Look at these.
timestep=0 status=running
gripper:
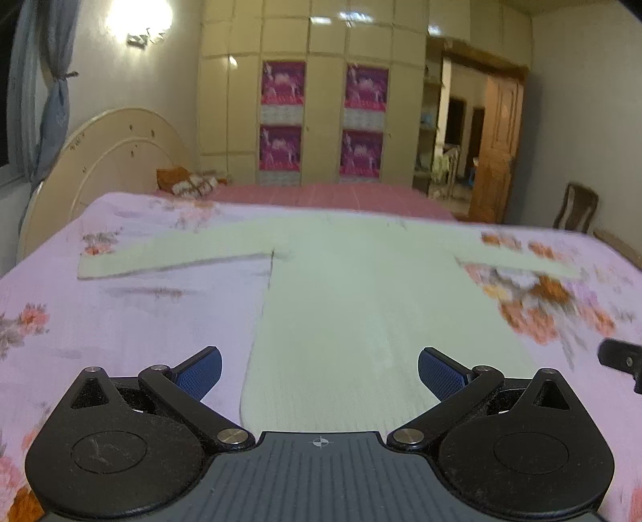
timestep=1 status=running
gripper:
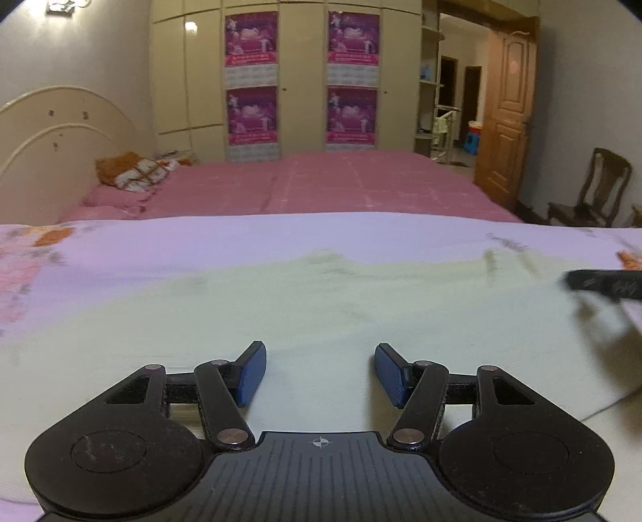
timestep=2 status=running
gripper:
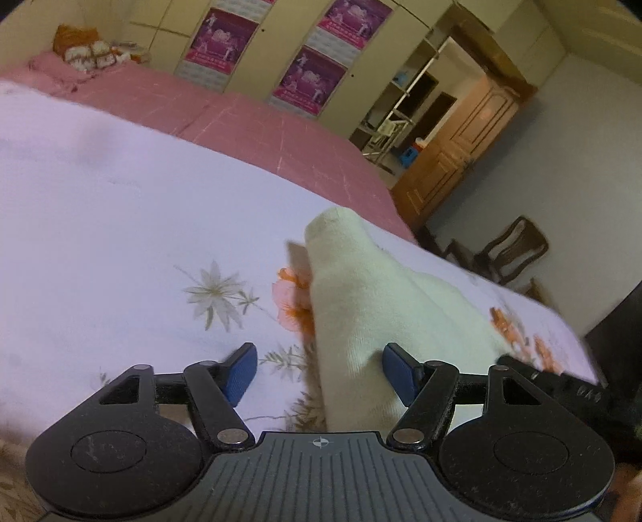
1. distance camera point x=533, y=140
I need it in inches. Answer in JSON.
{"value_in": 81.2}
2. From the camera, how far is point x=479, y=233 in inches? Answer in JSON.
{"value_in": 98.7}
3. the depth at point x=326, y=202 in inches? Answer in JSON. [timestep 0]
{"value_in": 70.6}
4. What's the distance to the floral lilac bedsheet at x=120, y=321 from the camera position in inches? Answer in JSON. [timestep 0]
{"value_in": 13.9}
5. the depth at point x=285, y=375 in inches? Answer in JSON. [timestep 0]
{"value_in": 12.3}
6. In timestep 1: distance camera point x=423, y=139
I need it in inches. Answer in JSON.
{"value_in": 97.0}
